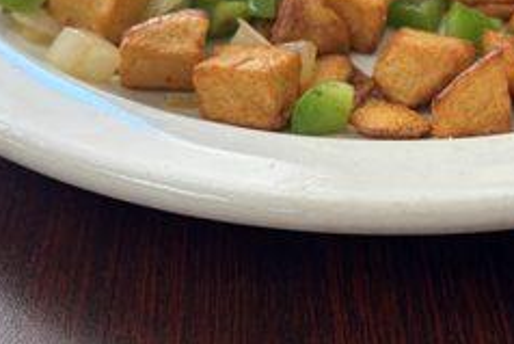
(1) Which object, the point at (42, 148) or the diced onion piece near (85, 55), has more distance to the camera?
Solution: the diced onion piece near (85, 55)
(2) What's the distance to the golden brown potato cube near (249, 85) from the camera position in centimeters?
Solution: 40.9 cm
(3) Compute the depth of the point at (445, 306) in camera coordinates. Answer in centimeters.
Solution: 37.6 cm
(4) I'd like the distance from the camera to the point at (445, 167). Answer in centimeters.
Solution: 37.1 cm
